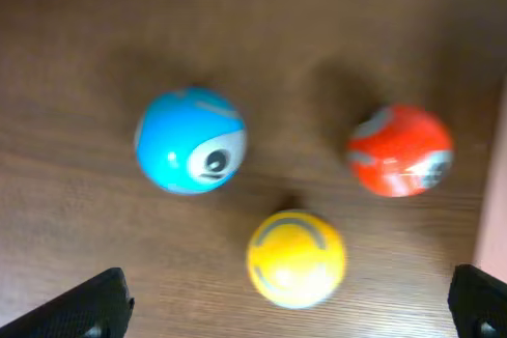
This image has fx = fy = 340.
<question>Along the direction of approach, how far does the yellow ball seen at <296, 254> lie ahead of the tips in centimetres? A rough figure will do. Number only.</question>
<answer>8</answer>
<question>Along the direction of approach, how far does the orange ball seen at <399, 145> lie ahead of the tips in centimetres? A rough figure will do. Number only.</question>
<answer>11</answer>
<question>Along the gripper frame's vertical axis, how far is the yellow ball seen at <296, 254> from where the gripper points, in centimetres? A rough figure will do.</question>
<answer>5 down</answer>
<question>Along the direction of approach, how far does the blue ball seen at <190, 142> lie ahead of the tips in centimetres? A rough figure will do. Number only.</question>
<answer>9</answer>
